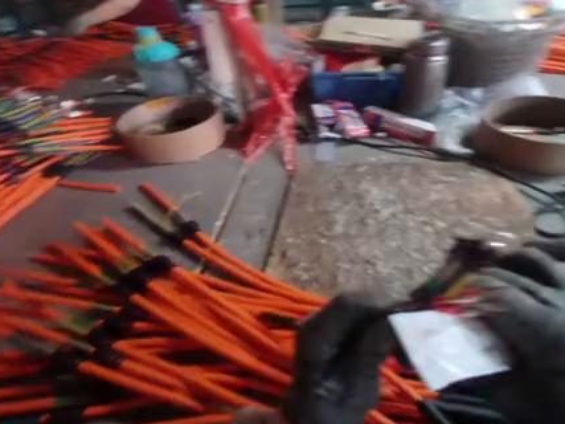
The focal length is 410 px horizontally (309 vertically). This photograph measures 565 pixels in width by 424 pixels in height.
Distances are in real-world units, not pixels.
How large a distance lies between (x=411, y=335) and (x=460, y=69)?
31.16 inches

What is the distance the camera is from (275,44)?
3.231 ft

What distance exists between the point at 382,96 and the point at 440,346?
79.7 centimetres

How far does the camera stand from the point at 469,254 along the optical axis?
0.19m

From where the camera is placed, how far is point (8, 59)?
4.424 feet

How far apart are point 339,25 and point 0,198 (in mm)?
942

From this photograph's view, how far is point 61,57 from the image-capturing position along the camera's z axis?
137.9cm

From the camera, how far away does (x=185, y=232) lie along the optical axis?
66.9cm

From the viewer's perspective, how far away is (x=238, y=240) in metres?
0.65

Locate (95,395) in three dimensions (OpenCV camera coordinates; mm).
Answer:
(-195, 250, 491)

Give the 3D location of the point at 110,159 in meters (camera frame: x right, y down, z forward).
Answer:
(-0.366, -0.153, 0.886)

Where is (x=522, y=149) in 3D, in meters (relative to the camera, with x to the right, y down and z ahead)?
(0.423, -0.147, 0.700)

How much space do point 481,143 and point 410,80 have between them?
0.683ft

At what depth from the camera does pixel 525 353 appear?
0.668ft

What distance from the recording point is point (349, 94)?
866mm

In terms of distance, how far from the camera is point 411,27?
988mm
